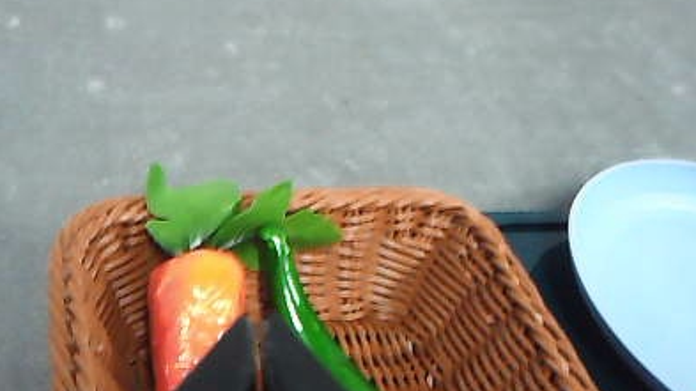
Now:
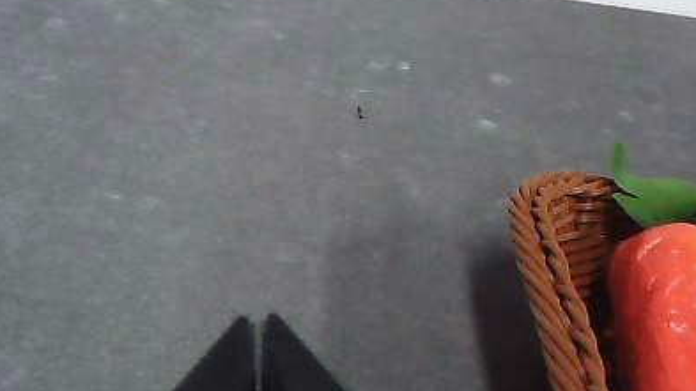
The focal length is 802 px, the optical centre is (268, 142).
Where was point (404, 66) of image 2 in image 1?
[14, 21]
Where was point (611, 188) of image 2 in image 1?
[148, 214]
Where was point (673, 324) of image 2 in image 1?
[181, 357]
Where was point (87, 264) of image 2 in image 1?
out of view
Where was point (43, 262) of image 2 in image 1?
out of view
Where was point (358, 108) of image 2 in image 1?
out of view
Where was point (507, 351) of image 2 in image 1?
hidden
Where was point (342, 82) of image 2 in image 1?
out of view
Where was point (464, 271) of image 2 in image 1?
hidden
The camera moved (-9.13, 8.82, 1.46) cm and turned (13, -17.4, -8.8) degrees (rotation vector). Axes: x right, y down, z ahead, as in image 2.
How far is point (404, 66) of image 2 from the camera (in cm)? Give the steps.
Match in image 1: (14, 21)
Lens distortion: small
Corrected for the turn = (14, 21) rotated by (-13, 17.4, 8.8) degrees = (273, 189)
Disparity in x = 273 − 404 = -131 px
Pixels from centre = 273 − 268 = 5 px
Depth = (focal length × move right − pixels from centre × move ahead) ÷ disparity = (802 × (-9.13) − 5 × 1.46) ÷ (-131) = (-7322.26 − 7.3) ÷ (-131) = -7329.56 ÷ (-131) = 56.0 cm
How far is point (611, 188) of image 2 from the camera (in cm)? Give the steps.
Match in image 1: (148, 214)
Lens distortion: small
Corrected for the turn = (148, 214) rotated by (-13, 17.4, 8.8) degrees = (369, 404)
Disparity in x = 369 − 611 = -242 px
Pixels from centre = 369 − 268 = 101 px
Depth = (focal length × move right − pixels from centre × move ahead) ÷ disparity = (802 × (-9.13) − 101 × 1.46) ÷ (-242) = (-7322.26 − 147.46) ÷ (-242) = -7469.72 ÷ (-242) = 30.9 cm
